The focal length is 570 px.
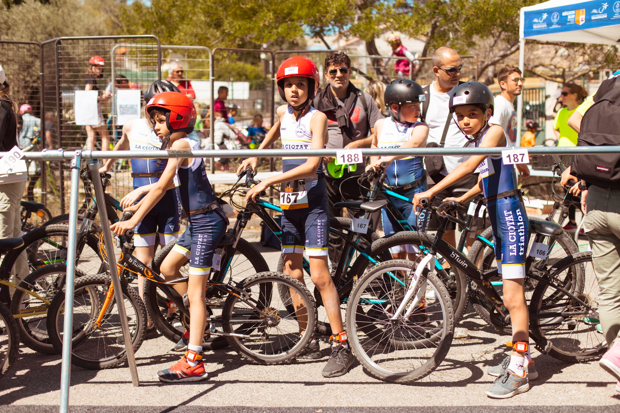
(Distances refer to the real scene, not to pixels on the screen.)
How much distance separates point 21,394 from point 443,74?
14.6 ft

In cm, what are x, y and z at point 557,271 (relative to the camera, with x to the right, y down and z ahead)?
(177, 47, 408)

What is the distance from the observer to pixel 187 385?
3.82m

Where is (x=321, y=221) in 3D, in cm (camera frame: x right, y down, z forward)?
(8, 11, 407)

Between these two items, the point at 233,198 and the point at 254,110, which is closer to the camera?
the point at 233,198

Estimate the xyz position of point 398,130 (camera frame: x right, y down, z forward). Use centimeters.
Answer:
(74, -64, 481)

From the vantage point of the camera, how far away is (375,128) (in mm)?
5141

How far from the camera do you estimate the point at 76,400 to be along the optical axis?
3.59 m

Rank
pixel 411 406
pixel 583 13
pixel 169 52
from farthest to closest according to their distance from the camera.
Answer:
pixel 169 52
pixel 583 13
pixel 411 406

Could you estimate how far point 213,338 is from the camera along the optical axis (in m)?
4.39

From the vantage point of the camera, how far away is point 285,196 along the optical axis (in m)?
4.07

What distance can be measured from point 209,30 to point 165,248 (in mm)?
16052

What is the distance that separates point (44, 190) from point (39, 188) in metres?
0.61

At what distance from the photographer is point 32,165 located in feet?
30.6

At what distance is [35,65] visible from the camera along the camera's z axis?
39.2ft

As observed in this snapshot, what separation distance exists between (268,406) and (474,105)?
92.0 inches

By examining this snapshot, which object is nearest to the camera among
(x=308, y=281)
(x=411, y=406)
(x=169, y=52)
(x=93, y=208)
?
(x=411, y=406)

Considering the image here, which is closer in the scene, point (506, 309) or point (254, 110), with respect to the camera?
point (506, 309)

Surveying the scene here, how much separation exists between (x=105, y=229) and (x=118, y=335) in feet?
4.10

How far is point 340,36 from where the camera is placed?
16734 mm

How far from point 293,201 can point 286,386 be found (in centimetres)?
126

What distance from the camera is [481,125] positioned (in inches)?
151

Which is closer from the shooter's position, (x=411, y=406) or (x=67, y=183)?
(x=411, y=406)
